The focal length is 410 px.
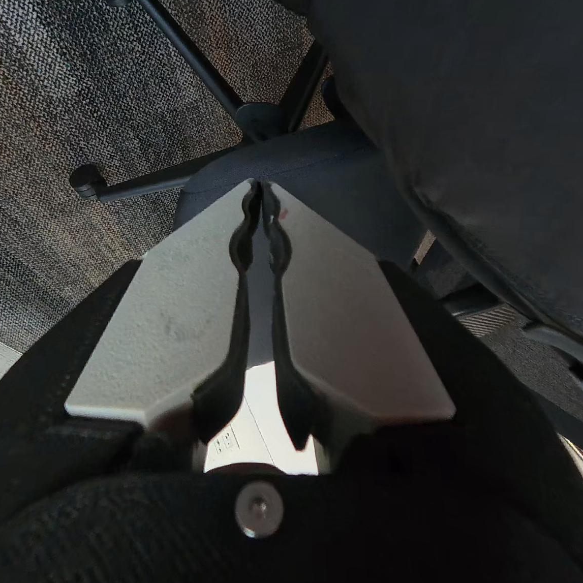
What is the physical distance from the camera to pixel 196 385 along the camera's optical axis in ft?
0.233

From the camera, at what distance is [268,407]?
2.113 meters

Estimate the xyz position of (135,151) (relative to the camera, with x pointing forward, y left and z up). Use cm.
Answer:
(81.6, 33.6, 30.6)

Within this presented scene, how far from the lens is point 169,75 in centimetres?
71.3

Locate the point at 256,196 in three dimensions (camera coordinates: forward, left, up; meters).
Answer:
(0.121, 0.011, 0.030)

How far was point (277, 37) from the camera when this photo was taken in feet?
2.497

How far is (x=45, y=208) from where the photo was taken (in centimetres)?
82.1

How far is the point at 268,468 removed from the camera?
0.852 meters

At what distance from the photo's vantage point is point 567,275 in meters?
0.202

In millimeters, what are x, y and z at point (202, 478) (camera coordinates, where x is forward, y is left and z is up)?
(57, 12, -23)

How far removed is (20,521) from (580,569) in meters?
0.067

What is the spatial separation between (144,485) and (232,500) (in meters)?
0.011

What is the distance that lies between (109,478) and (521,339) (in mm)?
735

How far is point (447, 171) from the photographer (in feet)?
0.702

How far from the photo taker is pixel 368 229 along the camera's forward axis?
55.3cm

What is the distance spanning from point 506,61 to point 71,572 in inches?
8.28
